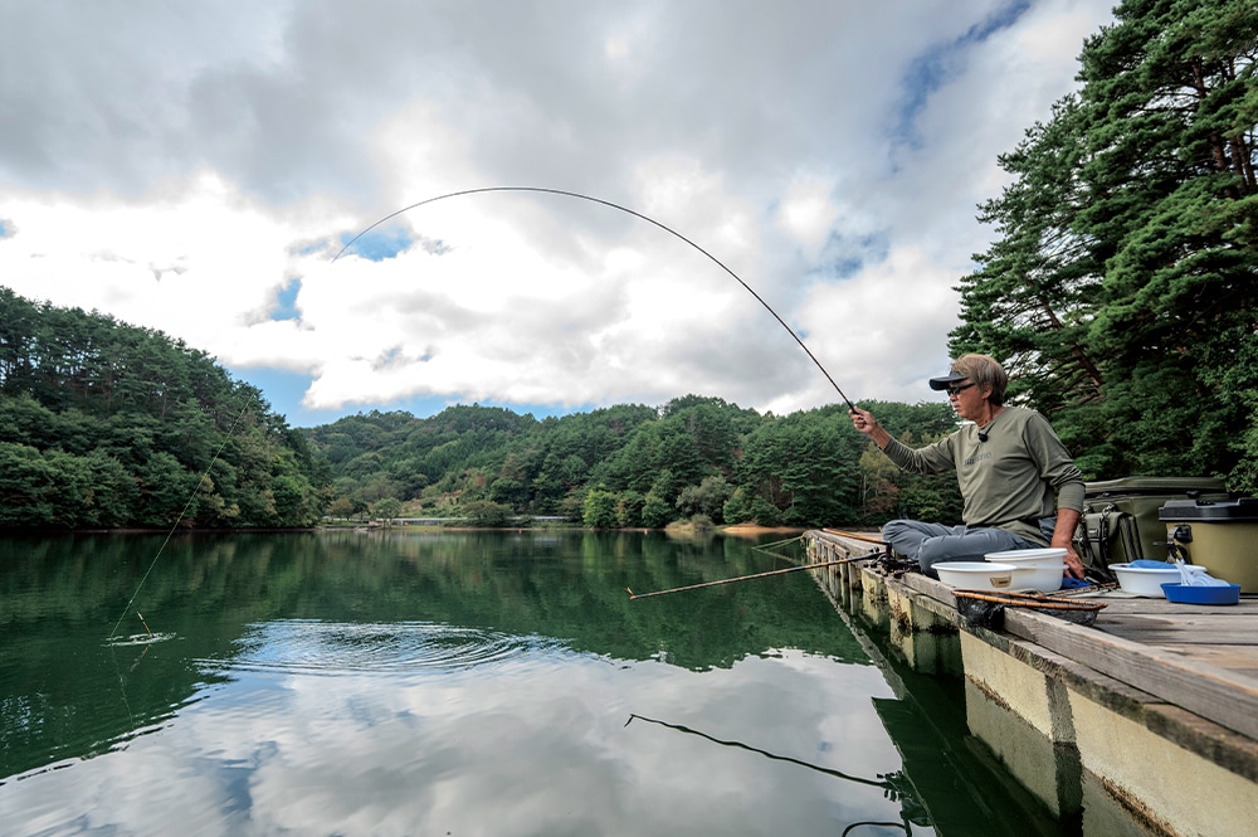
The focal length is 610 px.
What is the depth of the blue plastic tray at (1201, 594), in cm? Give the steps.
Edge pixels: (1164, 594), (1240, 595)
Actual span ≈ 38.9 cm
Apparent span = √((1240 - 1164)² + (595 - 594)²) = 76 px
Distance = focal length · actual span / apparent span = 610 · 38.9 / 76 = 312.2 cm
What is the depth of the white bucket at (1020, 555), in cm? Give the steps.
Edge pixels: (984, 556), (1065, 556)
Actual span ≈ 38.6 cm
Apparent span = 1065 - 984 = 81 px
Distance = focal length · actual span / apparent span = 610 · 38.6 / 81 = 290.7 cm
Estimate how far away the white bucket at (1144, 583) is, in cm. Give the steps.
Edge pixels: (1116, 580), (1180, 579)
Actual span ≈ 36.1 cm
Apparent span = √((1180 - 1116)² + (580 - 579)²) = 64 px
Distance = focal length · actual span / apparent span = 610 · 36.1 / 64 = 344.1 cm
